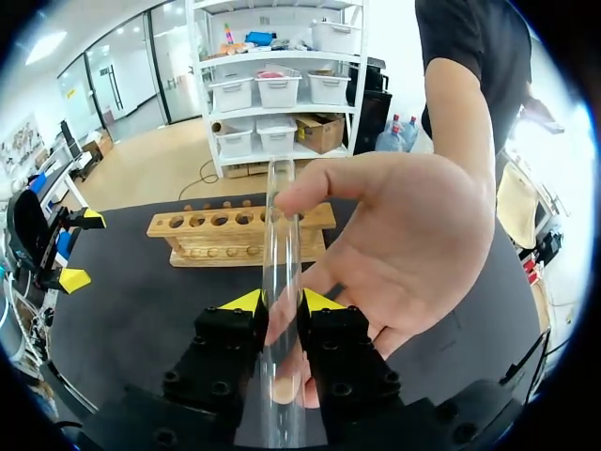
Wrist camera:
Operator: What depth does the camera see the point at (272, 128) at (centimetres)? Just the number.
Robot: 140.6
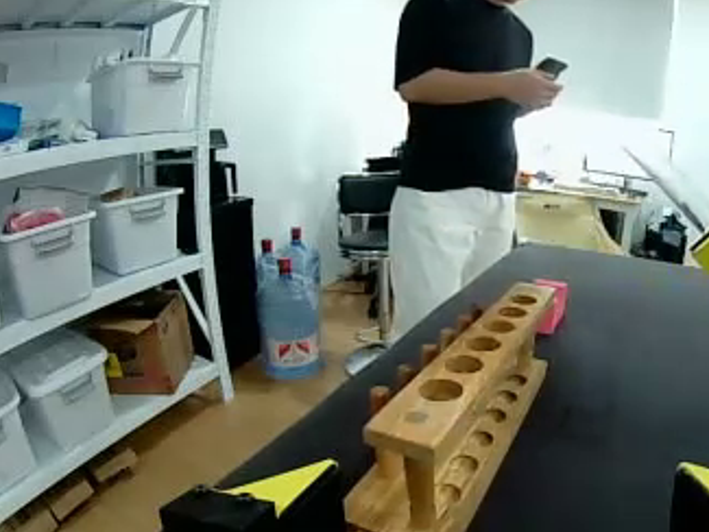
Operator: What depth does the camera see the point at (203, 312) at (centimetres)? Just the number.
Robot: 176.1
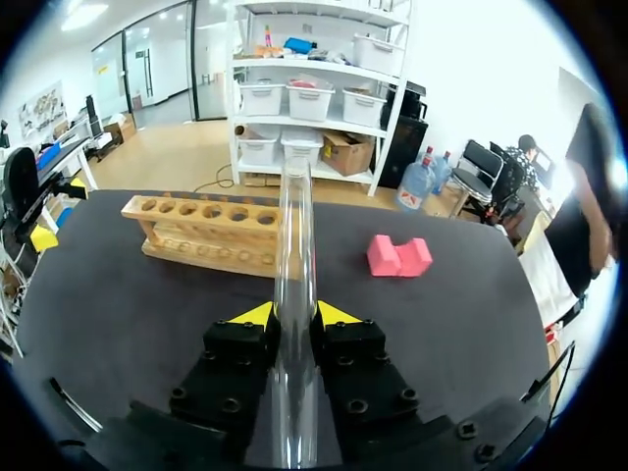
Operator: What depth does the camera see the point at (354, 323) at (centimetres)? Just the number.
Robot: 8.3
